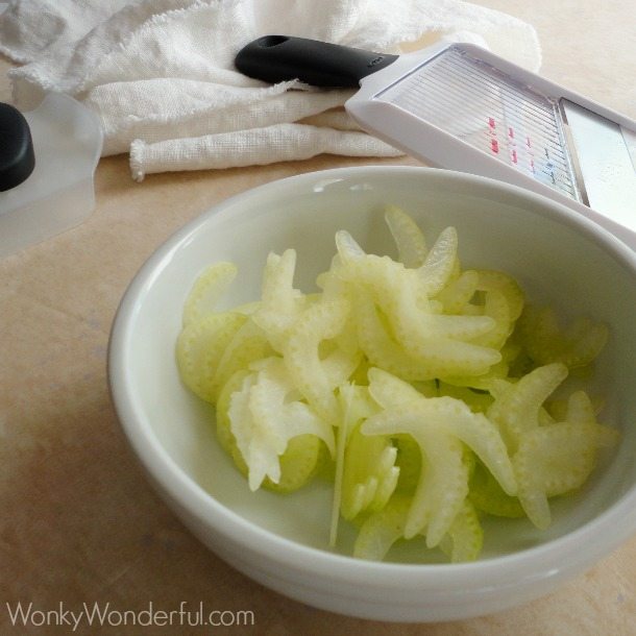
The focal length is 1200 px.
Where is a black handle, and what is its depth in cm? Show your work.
Location: (308, 60)
Opposite edges: (237, 56), (393, 60)
Size in pixels = √((393 - 237)² + (60 - 56)²) = 156 px
Real size ≈ 9.5 cm
Distance = focal length × real size / size in pixels = 1200 × 9.5 / 156 = 73.1 cm
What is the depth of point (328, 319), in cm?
51.0
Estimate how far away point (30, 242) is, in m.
0.652
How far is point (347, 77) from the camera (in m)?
0.718
